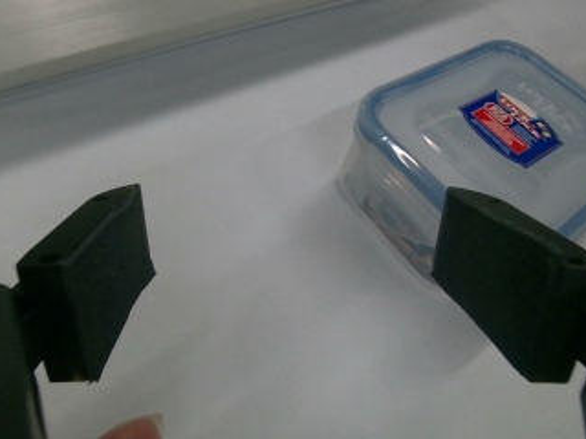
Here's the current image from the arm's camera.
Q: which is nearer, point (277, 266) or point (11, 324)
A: Point (11, 324) is nearer.
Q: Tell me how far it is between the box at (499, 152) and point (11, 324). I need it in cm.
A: Approximately 16.7 cm.
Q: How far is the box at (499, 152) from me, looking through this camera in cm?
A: About 16.1 cm from the camera.
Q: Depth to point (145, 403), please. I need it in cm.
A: The depth is 13.1 cm.
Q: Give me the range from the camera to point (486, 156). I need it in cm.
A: Roughly 15.8 cm from the viewpoint.
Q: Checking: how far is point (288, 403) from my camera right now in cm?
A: That's 14.3 cm.
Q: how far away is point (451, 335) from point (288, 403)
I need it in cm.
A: They're about 7.7 cm apart.
